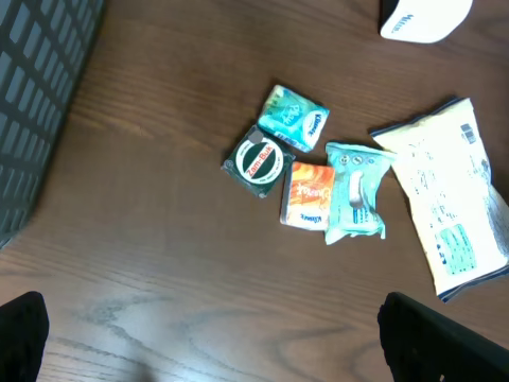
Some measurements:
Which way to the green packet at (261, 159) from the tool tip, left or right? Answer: Right.
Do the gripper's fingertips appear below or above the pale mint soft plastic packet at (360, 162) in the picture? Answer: Below.
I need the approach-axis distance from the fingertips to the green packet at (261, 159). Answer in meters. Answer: Approx. 0.307 meters.
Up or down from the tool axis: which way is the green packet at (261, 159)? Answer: Down.
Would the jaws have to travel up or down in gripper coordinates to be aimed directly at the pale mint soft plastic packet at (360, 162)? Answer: Down.
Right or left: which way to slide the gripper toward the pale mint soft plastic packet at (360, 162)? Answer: Right.
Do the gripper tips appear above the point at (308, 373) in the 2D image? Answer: Yes.
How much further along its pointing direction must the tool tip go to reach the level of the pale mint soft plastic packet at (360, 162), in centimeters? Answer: Approx. 30.6 centimeters.
